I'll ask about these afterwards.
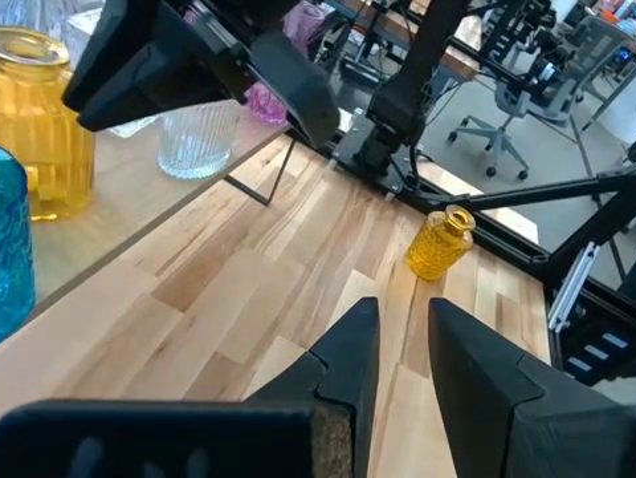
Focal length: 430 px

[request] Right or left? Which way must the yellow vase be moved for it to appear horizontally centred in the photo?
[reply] right
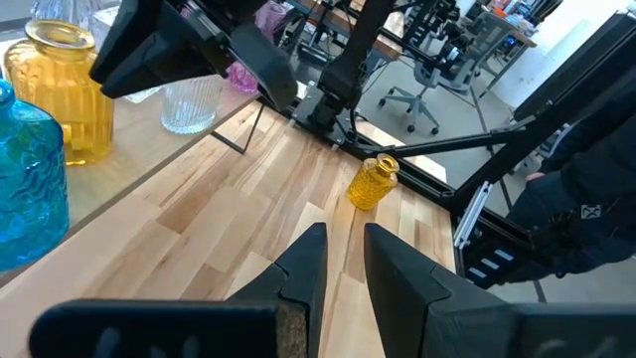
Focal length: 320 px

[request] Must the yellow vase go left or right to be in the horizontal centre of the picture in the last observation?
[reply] right
